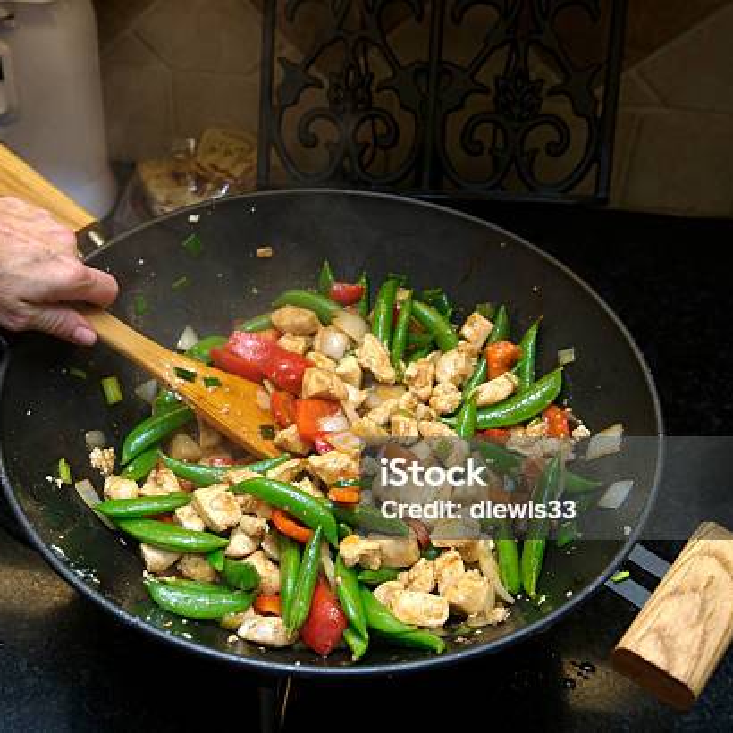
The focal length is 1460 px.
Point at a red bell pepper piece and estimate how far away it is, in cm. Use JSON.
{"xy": [324, 621], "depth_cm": 69.6}
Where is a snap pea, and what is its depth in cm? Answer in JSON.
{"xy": [539, 530], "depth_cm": 72.5}
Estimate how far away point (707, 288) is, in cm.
93.6
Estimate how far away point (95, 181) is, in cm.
94.9
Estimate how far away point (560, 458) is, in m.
0.748
